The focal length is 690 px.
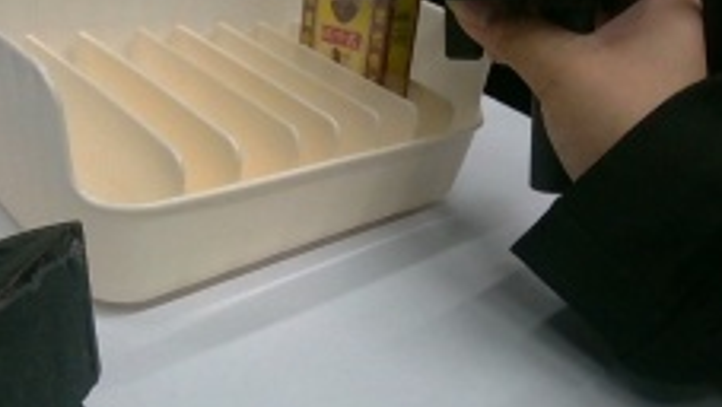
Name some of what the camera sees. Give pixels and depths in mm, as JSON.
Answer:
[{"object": "rack", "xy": [211, 147], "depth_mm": 264}, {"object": "box", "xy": [357, 1], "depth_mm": 348}]

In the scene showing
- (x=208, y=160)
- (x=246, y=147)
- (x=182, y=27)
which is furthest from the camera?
(x=182, y=27)

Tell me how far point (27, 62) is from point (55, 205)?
2.03 inches

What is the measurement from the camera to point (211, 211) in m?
0.251

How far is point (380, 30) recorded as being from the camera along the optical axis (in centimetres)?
34.5

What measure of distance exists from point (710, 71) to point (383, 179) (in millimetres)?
142

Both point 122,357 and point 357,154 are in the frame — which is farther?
point 357,154

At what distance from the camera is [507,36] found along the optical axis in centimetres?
27.7

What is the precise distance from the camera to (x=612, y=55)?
0.261 metres

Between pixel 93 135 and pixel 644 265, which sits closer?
pixel 644 265

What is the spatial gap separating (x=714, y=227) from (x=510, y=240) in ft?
0.457

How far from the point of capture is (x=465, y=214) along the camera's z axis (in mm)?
381

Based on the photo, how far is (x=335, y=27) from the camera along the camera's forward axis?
1.182 feet

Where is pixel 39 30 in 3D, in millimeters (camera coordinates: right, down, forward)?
(-143, -77, 309)

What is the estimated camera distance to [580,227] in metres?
0.256

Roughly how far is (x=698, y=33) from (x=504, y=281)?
0.445ft

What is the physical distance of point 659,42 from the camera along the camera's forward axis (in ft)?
0.850

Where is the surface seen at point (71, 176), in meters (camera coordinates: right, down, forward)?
(-0.093, -0.009, 0.222)
